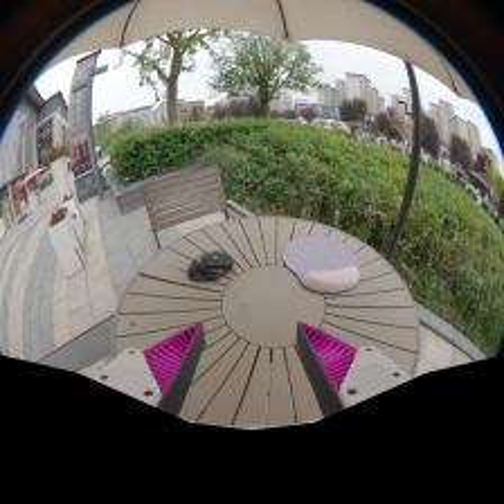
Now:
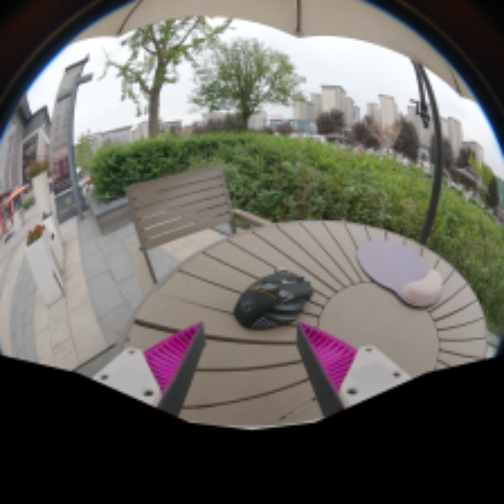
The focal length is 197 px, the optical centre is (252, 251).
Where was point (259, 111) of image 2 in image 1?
[279, 97]
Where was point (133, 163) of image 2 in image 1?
[151, 149]
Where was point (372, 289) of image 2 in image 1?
[281, 270]
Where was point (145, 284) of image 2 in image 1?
[151, 256]
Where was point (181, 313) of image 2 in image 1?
[163, 271]
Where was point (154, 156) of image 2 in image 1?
[171, 142]
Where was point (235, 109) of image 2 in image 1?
[253, 95]
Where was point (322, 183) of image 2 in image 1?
[322, 175]
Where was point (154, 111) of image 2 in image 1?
[172, 97]
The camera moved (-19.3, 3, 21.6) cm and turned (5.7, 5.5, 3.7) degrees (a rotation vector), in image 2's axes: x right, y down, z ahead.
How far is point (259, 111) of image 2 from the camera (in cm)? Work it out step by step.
In image 1: (279, 97)
Lens distortion: too large to triangulate
Depth ≈ 505.0 cm
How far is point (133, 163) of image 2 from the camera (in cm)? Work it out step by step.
In image 1: (151, 149)
Lens distortion: too large to triangulate
Depth ≈ 236.4 cm
